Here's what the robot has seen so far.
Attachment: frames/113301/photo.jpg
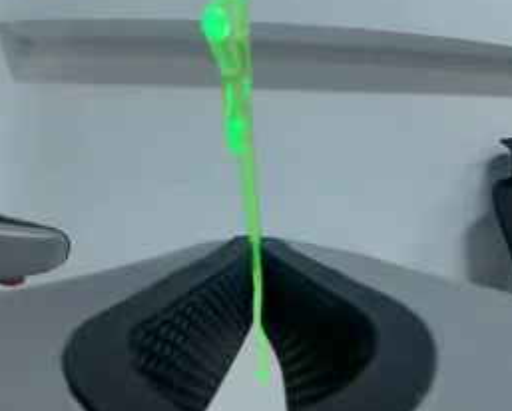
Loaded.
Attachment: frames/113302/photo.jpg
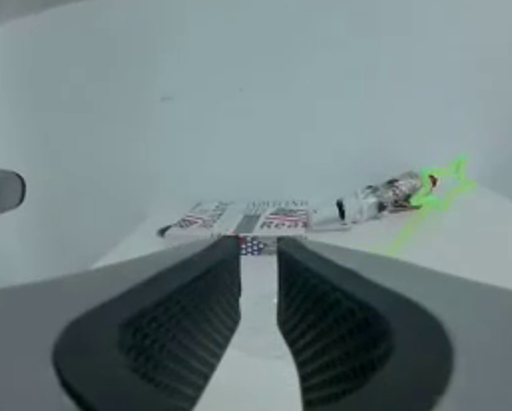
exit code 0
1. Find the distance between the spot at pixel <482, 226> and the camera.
about 48.4cm
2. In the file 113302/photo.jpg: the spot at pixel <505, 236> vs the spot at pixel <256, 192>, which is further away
the spot at pixel <256, 192>
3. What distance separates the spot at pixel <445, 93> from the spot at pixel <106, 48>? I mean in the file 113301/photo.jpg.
about 125.5cm
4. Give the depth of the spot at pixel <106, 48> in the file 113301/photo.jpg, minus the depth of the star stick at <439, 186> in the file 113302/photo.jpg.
17.5cm
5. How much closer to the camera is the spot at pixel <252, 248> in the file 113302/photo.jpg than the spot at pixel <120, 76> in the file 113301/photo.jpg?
31.7cm
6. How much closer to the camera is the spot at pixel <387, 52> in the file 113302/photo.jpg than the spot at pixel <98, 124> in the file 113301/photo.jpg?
27.5cm
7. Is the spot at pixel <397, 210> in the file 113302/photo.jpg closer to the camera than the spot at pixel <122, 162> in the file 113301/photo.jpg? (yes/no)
yes
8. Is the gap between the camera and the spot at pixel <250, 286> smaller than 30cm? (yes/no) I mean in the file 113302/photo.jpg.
no
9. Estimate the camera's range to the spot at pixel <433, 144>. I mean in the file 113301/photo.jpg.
about 99.3cm
